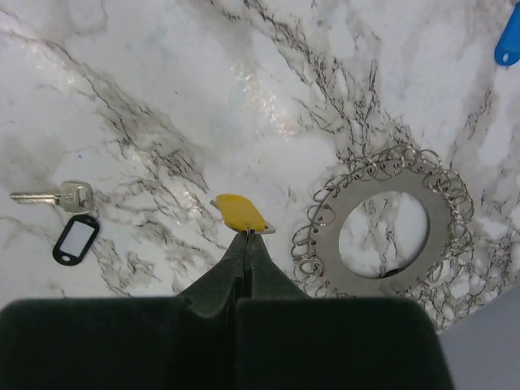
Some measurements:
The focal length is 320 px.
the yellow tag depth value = 6.4 in
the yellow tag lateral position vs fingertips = 0.2 in to the left
